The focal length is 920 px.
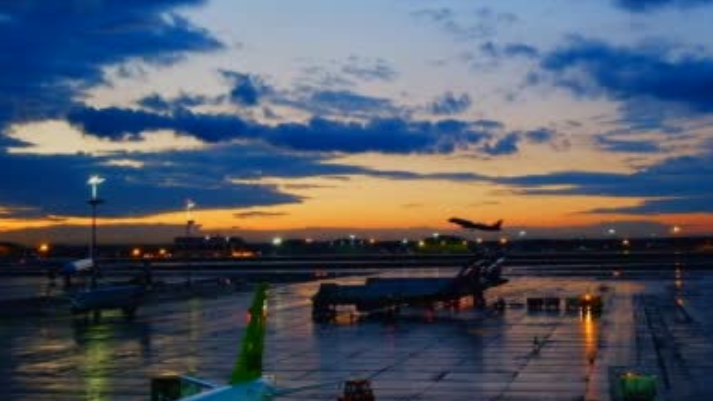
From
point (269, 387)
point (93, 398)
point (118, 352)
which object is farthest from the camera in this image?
point (118, 352)

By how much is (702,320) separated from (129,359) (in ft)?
153

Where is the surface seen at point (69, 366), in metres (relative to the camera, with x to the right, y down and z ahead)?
(-17.38, 10.09, 55.64)

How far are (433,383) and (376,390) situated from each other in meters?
3.40

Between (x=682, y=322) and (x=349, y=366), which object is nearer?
(x=349, y=366)

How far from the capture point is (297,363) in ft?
187

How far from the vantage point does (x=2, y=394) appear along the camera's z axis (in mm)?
45913

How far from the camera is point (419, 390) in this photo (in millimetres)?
44830

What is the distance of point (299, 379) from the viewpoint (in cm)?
4996

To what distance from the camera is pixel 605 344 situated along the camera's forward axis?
202ft

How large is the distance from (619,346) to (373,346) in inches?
655

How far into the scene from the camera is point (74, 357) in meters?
60.1

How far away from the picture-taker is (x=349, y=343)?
221 ft

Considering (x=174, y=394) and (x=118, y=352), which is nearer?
(x=174, y=394)

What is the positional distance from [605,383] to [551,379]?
2763 mm

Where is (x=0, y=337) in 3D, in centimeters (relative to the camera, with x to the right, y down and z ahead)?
(-2827, 1092, 7306)

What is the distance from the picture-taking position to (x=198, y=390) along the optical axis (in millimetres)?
32068

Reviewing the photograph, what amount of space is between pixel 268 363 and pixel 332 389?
41.5 ft

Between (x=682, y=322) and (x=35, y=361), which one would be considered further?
(x=682, y=322)

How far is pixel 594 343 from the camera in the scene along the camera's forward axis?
206 feet

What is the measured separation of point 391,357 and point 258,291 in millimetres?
26315

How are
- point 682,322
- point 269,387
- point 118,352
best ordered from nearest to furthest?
point 269,387 < point 118,352 < point 682,322

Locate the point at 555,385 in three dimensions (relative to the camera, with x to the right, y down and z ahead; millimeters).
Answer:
(9794, 9119, 45500)
